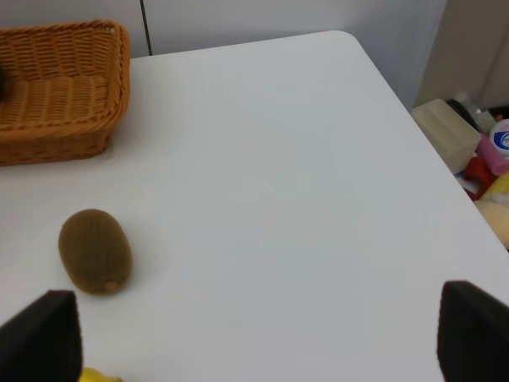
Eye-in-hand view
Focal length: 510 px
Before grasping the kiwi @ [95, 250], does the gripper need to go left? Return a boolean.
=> True
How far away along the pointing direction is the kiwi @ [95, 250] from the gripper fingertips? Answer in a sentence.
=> In the gripper's forward direction, the gap from the tips to the kiwi @ [95, 250] measures 247 mm.
